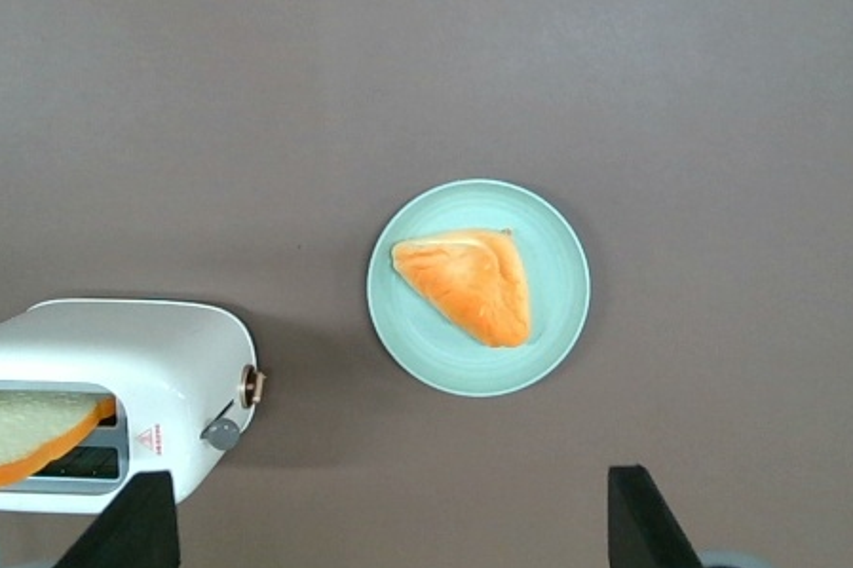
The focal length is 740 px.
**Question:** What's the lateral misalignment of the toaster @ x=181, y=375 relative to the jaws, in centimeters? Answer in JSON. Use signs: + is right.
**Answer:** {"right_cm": -19.2}

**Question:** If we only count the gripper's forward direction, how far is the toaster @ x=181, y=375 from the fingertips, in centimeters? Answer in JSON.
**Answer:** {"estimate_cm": 38.4}

